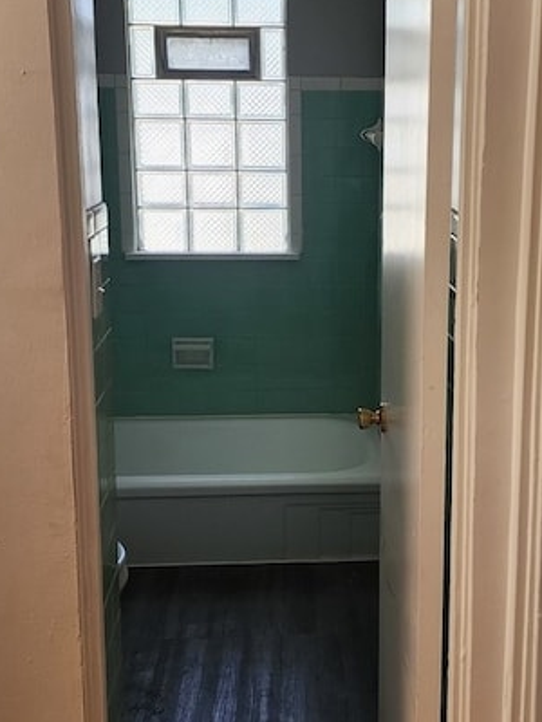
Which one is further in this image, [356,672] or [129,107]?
[129,107]

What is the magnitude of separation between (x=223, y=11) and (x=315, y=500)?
2079 millimetres

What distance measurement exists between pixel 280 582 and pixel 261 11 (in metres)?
2.34

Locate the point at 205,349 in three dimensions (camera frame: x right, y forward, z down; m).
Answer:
(-0.28, 4.30, -0.05)

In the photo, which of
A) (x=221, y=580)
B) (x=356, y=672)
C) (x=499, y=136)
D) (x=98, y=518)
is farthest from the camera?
(x=221, y=580)

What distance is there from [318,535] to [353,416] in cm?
69

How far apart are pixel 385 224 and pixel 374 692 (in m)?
1.46

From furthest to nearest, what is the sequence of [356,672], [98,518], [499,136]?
[356,672]
[98,518]
[499,136]

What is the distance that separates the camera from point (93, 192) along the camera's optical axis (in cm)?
209

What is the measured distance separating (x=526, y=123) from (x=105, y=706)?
1.33m

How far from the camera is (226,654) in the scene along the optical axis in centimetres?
323

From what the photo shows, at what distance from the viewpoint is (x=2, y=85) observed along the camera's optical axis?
61.1 inches

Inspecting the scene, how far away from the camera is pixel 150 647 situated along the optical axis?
3277 millimetres

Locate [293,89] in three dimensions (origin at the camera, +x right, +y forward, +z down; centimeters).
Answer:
(10, 413, -116)

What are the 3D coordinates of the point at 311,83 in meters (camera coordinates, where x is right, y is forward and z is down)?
(0.17, 4.12, -1.18)

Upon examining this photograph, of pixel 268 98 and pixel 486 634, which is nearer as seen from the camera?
pixel 486 634

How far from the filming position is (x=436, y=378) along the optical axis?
1814mm

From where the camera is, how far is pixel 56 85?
61.9 inches

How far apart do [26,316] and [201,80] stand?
9.10ft

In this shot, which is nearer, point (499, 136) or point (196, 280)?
point (499, 136)

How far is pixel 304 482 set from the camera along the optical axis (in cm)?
371

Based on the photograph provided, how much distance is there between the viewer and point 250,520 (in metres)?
3.76

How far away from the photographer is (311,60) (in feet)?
13.4
